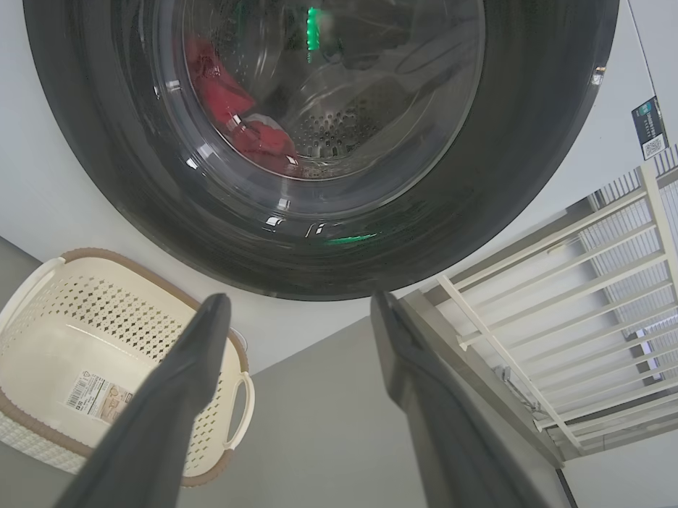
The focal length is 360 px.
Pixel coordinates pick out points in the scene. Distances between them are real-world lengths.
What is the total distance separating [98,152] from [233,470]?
510mm

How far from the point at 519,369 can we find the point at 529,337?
0.23 m

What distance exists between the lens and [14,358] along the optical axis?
35.4 centimetres

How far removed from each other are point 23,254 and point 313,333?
407 millimetres

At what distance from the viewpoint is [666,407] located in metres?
2.01

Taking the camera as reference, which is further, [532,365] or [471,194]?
[532,365]

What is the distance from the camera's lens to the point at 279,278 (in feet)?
1.39

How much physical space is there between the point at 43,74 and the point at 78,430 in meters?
0.39

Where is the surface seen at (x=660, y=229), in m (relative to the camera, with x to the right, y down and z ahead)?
(1.198, -0.089, 1.410)

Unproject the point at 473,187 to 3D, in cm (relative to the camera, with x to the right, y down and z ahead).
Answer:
(13.7, -6.8, 38.3)

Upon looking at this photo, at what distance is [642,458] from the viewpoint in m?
2.01

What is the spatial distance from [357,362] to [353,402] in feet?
0.51

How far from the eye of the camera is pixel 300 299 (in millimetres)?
427

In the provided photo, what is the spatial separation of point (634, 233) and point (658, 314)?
46.7cm

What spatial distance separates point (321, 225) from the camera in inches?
16.64

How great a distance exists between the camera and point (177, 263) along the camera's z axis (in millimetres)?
451

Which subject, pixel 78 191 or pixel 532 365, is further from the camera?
pixel 532 365

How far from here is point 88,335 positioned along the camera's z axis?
448 mm

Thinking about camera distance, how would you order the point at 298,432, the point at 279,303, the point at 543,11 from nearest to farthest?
the point at 543,11 < the point at 279,303 < the point at 298,432

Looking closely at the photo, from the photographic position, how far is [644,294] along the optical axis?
1546 millimetres

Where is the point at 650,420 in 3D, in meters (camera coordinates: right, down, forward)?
(1.766, 0.944, 2.072)

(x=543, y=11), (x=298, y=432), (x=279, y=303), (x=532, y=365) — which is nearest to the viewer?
(x=543, y=11)

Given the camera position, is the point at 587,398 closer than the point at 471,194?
No
